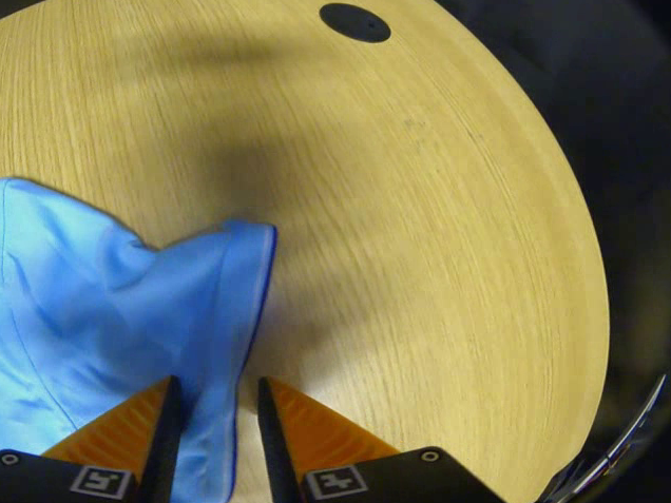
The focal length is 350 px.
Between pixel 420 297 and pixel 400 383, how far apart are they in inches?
1.92

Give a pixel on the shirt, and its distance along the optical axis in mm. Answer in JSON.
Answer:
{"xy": [35, 327], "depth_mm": 105}

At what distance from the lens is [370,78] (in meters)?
0.19

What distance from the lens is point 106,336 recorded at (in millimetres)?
118

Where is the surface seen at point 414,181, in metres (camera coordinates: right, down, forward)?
(0.045, -0.041, 0.179)

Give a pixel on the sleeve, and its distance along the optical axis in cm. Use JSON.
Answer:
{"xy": [225, 327], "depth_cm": 13.2}

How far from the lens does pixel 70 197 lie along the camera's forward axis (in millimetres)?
118

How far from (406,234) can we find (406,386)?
0.09 metres

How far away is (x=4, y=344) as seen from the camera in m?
0.10

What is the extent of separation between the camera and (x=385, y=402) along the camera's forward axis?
155 mm

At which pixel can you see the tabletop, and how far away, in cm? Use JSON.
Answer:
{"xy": [383, 221], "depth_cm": 16.8}

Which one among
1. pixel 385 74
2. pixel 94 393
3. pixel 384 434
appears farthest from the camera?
pixel 385 74

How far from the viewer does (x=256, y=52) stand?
16.4 cm

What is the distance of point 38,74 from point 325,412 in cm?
25.0

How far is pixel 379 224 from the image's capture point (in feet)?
0.55

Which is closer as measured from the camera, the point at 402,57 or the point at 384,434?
the point at 384,434

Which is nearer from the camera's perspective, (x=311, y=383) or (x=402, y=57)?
(x=311, y=383)

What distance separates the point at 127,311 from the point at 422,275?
14.2 cm

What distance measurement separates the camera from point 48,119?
116 millimetres

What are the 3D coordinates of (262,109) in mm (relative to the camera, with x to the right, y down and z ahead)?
(-33, -83, 158)
